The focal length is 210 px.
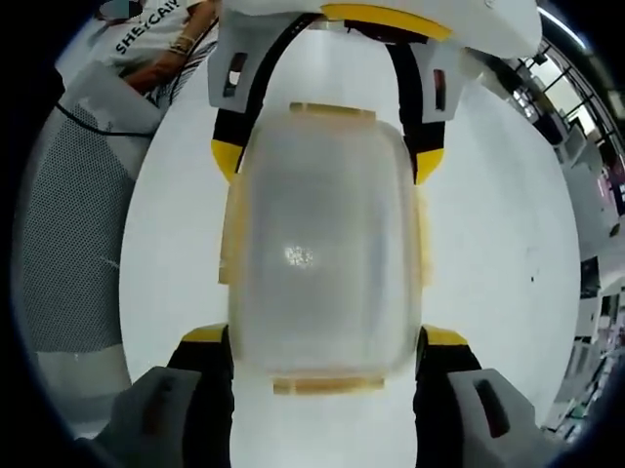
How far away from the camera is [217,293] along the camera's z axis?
0.528 ft

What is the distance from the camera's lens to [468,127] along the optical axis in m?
0.24

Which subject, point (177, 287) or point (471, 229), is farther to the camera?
point (471, 229)

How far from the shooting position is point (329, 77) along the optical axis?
22.8 cm

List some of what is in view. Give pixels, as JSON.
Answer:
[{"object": "container", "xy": [322, 249]}]

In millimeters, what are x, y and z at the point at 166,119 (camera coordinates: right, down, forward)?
(-211, -163, 192)

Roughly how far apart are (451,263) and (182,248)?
273mm

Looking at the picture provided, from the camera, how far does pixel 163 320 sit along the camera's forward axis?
0.15 meters

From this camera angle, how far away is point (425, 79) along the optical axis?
68mm

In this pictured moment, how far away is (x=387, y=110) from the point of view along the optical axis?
8.78 inches

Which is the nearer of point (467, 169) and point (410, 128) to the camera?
point (410, 128)

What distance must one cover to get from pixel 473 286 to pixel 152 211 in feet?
1.20

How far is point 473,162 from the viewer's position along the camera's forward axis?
0.23 meters

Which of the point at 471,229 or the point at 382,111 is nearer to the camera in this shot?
the point at 471,229

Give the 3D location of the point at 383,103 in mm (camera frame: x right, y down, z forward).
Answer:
(85, -179, 226)

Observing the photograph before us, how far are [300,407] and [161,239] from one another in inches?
8.34

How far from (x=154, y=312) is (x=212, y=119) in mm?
226

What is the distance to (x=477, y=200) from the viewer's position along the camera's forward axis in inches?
8.34
